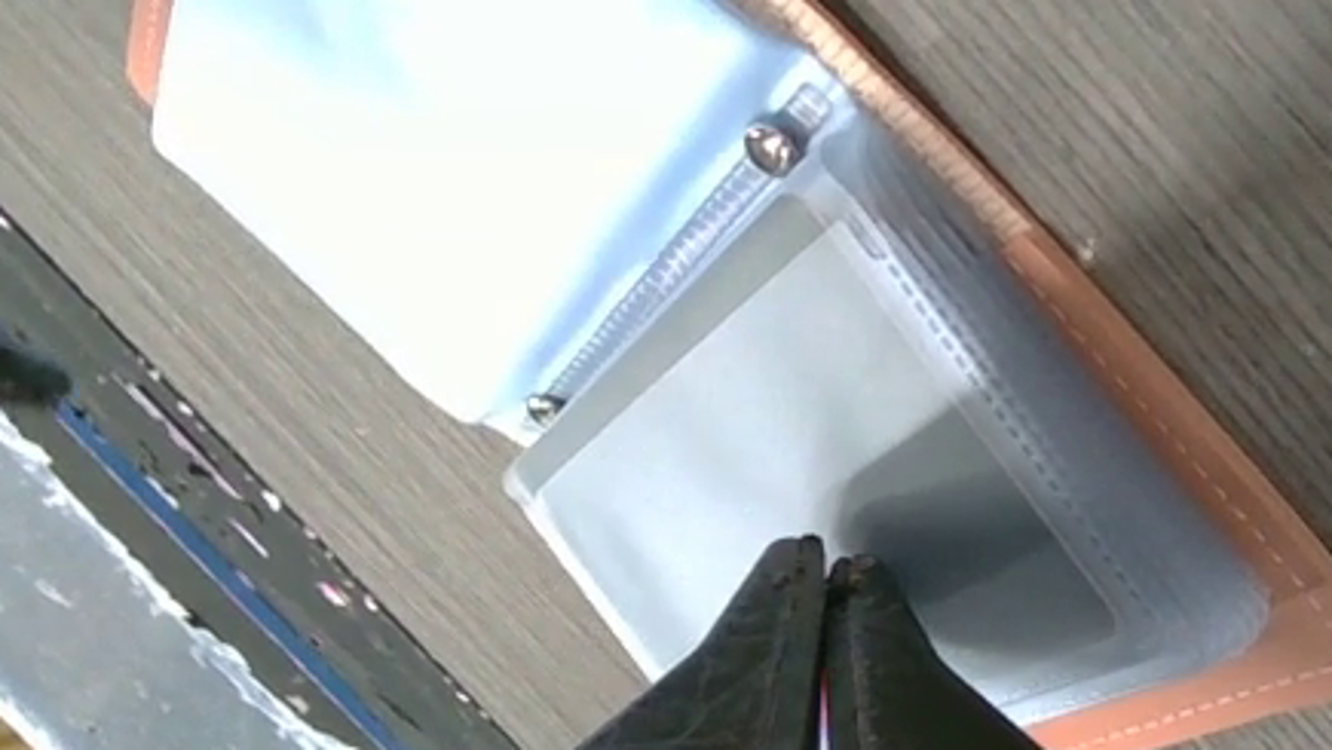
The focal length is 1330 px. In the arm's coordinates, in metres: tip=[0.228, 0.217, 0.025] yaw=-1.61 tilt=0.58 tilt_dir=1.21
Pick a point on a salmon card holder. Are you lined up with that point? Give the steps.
Salmon card holder: at (552, 136)
Where the gripper would land: (902, 480)
Offset right in the image: about -0.040 m
Offset up in the image: about 0.040 m
Image right, in the arm's axes = (cos(yaw), sin(yaw)) = (cos(-1.61), sin(-1.61)) = (-0.039, -0.999)
Image up, in the arm's axes = (-sin(yaw), cos(yaw)) = (0.999, -0.039)
Move = offset right * image right + offset up * image up = -0.040 * (-0.039, -0.999) + 0.040 * (0.999, -0.039) = (0.042, 0.038) m
Target = tip + move = (0.228, 0.217) + (0.042, 0.038) = (0.270, 0.255) m
Distance to move = sqrt(0.042^2 + 0.038^2) = 0.057 m
Lined up (within 0.02 m)? 0.057 >= 0.02, so no
